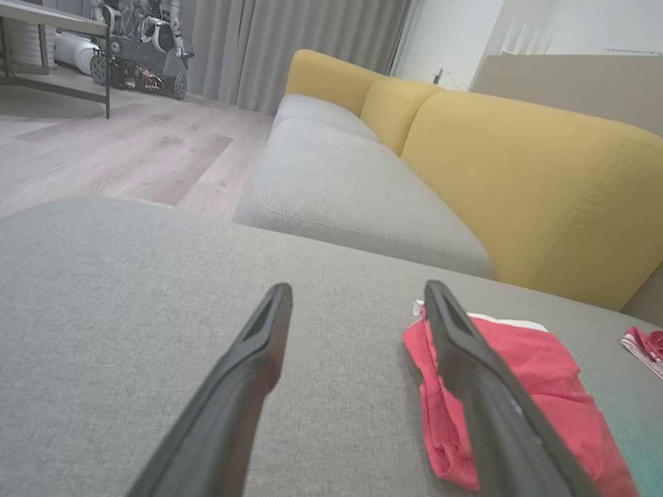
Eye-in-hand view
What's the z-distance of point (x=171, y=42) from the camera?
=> 2.83 m
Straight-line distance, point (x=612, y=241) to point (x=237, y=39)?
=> 3.54 m
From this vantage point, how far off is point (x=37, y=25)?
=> 2.28 m
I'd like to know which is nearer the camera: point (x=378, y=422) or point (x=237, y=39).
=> point (x=378, y=422)
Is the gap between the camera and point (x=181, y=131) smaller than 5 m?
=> yes
